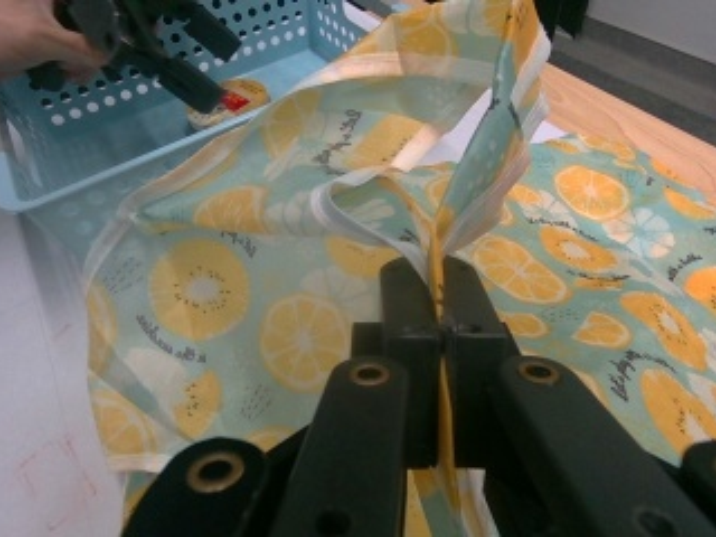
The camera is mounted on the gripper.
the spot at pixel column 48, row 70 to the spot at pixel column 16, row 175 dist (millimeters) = 99
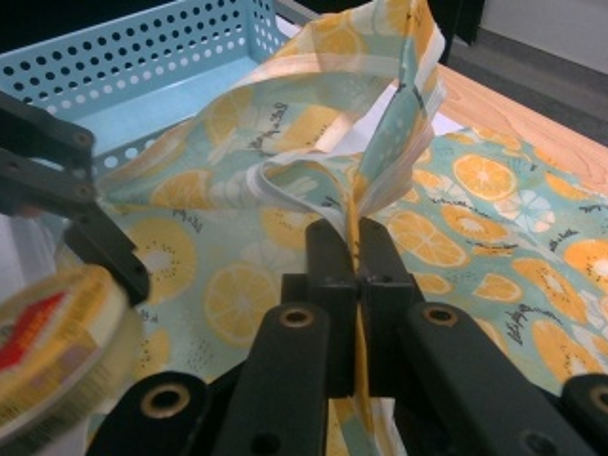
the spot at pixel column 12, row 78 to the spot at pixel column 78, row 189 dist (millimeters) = 340
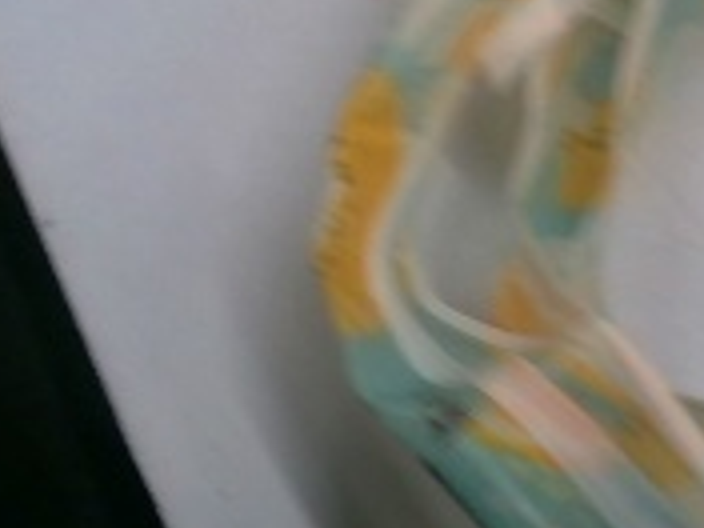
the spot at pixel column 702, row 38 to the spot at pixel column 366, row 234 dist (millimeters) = 96
